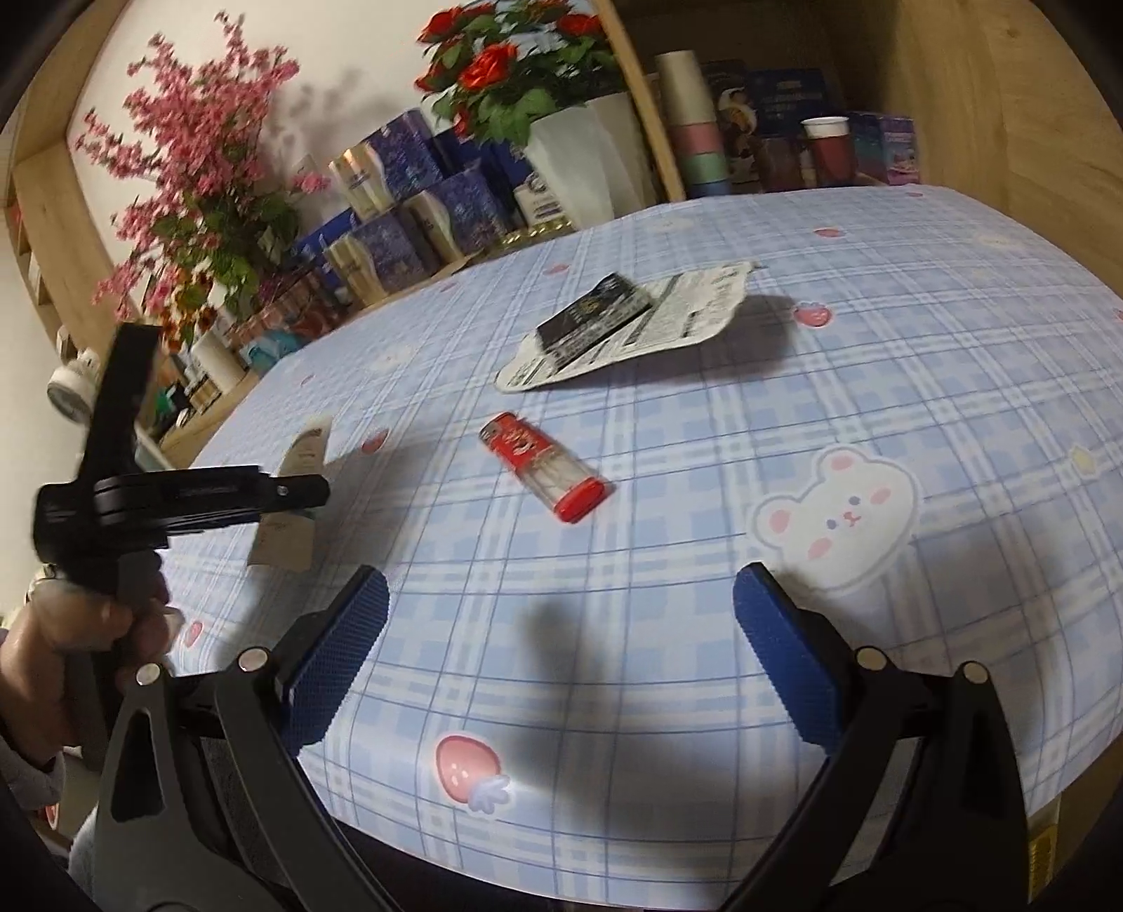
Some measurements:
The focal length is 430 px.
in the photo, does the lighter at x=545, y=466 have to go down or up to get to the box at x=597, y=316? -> up
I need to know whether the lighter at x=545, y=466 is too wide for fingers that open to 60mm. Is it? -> no
